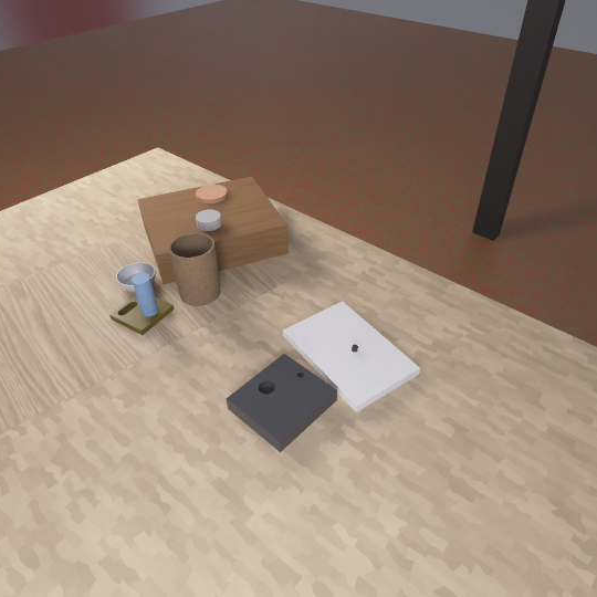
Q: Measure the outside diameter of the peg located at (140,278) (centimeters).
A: 2 cm.
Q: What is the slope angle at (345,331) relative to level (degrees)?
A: 0°.
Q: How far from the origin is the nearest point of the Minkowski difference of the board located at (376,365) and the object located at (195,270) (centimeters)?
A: 12 cm.
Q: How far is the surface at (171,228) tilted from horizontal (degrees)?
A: 0°.
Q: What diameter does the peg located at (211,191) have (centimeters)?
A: 5 cm.
